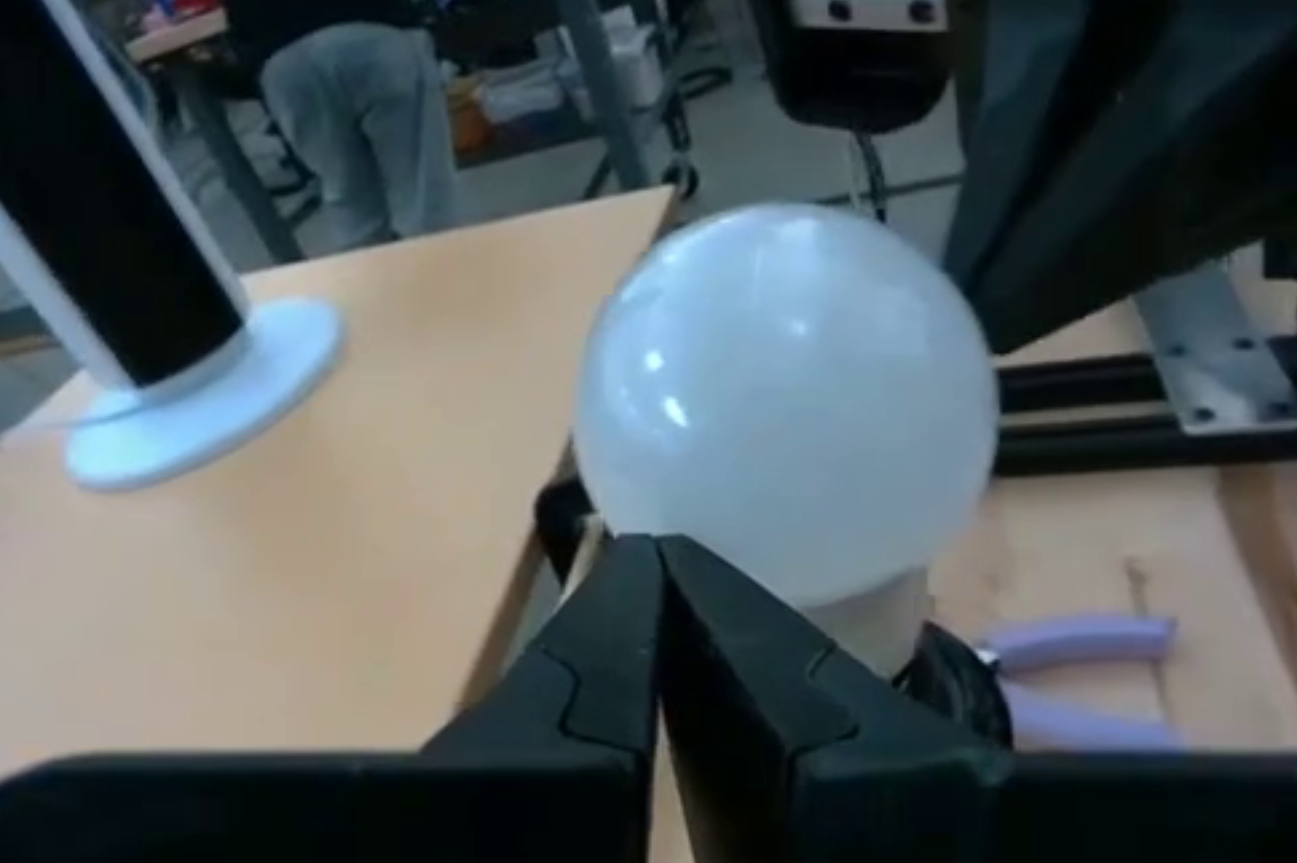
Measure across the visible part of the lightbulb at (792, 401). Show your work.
Real size ≈ 5.7 cm
Endpoints: (606, 303), (977, 500)
Apparent size = √((977 − 606)² + (500 − 303)²) = 420 px
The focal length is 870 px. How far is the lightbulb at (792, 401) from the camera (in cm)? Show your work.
Distance = focal length × real size ÷ apparent size = 870 × 5.7 ÷ 420 = 11.8 cm
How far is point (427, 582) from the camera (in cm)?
53.7
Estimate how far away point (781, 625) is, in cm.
7.8
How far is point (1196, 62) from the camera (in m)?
0.122
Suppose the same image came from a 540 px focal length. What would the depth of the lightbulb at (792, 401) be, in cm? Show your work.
Distance = focal length × real size ÷ apparent size = 540 × 5.7 ÷ 420 = 7.3 cm
